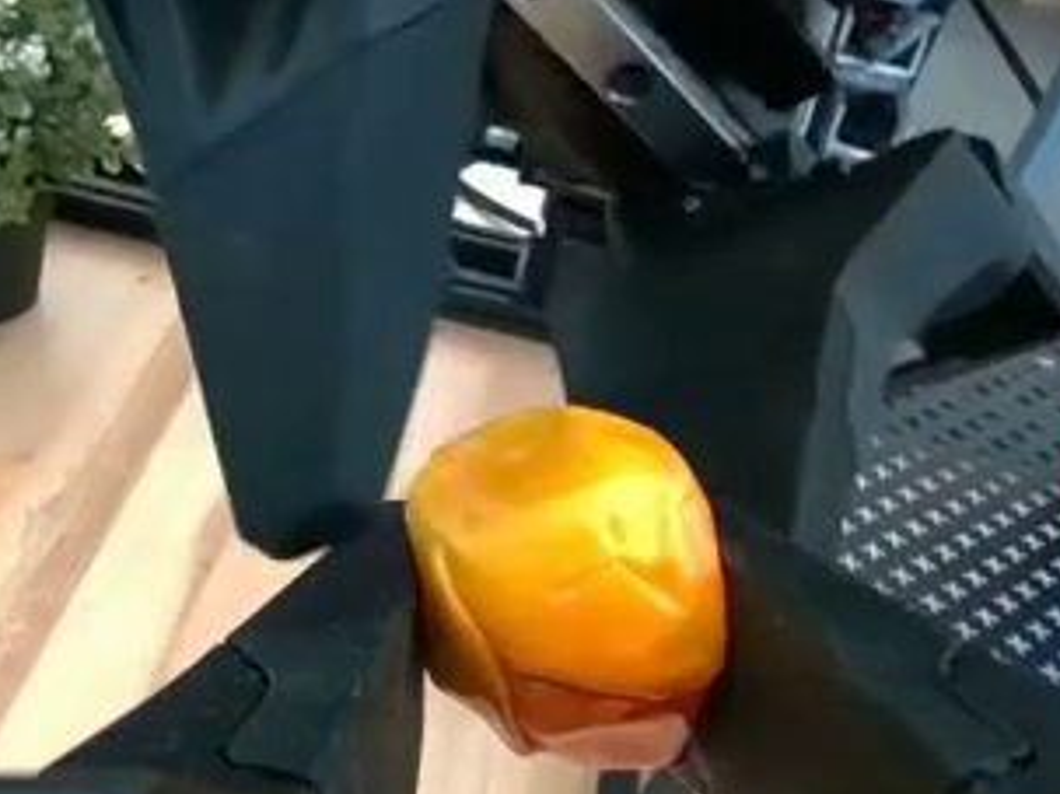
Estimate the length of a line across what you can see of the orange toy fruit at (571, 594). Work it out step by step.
True span ≈ 3.0 cm
Opposite edges: (544, 408), (597, 768)
Apparent span = √((597 - 544)² + (768 - 408)²) = 364 px
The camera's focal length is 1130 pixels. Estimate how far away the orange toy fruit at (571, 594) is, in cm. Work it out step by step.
Distance = focal length · true span / apparent span = 1130 · 3.0 / 364 = 9.3 cm
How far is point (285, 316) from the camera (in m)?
0.09
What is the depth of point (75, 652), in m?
0.42
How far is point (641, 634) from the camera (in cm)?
8.6
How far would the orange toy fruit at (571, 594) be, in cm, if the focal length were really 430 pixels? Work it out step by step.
Distance = focal length · true span / apparent span = 430 · 3.0 / 364 = 3.5 cm
